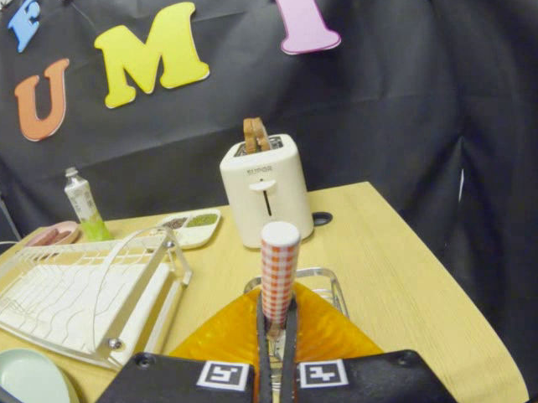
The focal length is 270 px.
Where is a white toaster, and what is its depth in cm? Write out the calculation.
Pixel: (266, 188)
Endpoints: (228, 199), (304, 183)
Apparent size = sqrt((304 - 228)^2 + (199 - 183)^2) = 78 px
Physical size ≈ 12.1 cm
Depth = focal length * physical size / apparent size = 270 * 12.1 / 78 = 41.9 cm
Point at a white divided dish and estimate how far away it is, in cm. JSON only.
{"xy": [193, 225], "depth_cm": 55.7}
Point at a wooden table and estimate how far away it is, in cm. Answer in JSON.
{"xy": [403, 277], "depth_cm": 29.3}
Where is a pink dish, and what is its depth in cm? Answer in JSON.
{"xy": [54, 235], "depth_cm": 57.8}
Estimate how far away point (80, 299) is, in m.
0.311
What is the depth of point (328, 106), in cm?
70.6
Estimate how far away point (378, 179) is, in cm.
76.5
